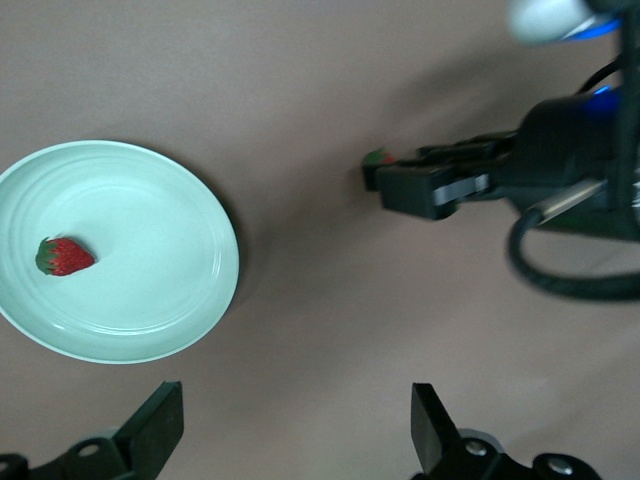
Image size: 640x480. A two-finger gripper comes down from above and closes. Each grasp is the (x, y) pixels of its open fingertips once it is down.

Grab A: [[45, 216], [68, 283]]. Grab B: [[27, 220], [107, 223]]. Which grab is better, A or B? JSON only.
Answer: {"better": "A", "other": "slips"}

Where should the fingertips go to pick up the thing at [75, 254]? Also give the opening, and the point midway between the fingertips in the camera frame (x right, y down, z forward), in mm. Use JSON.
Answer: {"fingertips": [[70, 277], [73, 223]], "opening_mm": 49, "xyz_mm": [-211, 6, 323]}

